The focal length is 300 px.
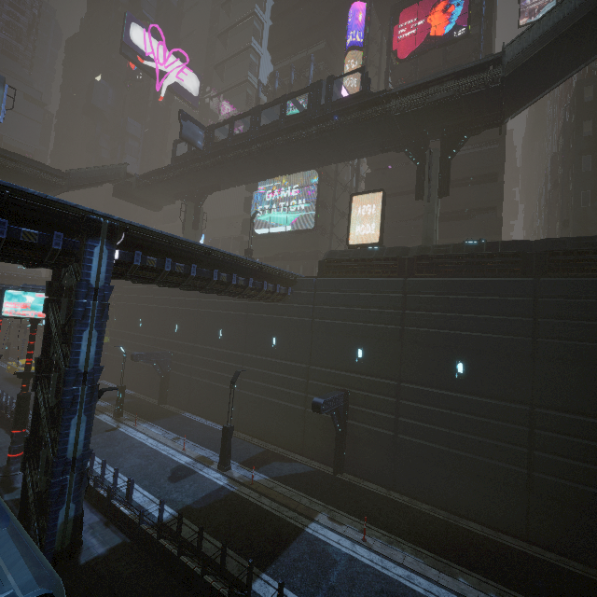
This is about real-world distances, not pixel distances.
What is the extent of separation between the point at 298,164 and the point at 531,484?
2726cm

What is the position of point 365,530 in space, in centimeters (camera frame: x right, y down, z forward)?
(282, 979, 1260)

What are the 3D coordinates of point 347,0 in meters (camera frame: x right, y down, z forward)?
(5.68, -34.57, 34.62)

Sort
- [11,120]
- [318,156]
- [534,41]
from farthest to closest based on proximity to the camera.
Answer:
[11,120], [318,156], [534,41]

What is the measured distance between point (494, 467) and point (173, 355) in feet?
83.5

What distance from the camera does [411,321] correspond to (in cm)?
1686

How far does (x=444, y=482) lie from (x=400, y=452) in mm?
2394

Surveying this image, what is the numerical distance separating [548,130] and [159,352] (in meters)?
64.8

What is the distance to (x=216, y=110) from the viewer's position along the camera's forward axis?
174 feet

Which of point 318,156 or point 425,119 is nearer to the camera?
point 425,119

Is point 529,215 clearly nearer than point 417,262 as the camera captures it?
No

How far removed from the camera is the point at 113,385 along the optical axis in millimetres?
32594

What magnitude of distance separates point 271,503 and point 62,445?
9.51 metres

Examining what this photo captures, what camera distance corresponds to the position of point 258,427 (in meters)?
22.1

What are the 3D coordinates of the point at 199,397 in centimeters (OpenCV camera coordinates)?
(-862, 862, 2591)

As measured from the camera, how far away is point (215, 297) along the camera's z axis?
84.6 ft

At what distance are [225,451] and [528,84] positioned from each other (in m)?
28.0

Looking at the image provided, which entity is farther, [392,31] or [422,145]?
[392,31]

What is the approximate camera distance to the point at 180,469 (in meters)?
16.9

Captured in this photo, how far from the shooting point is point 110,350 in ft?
113

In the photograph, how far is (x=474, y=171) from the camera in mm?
26062

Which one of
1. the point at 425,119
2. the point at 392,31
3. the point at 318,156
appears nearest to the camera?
the point at 425,119

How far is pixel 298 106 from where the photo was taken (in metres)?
26.6
